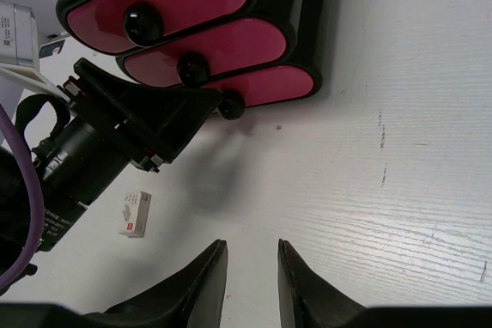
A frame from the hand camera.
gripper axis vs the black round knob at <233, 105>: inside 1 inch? No.
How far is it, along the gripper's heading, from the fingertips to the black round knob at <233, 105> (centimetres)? 22.2 centimetres.
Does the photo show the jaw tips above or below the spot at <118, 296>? Above.
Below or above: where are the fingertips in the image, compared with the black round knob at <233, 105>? Below.
